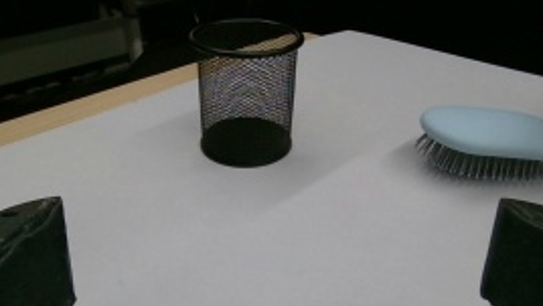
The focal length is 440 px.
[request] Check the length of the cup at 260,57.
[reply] 12.9 centimetres
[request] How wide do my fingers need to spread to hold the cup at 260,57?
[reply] 7.4 centimetres
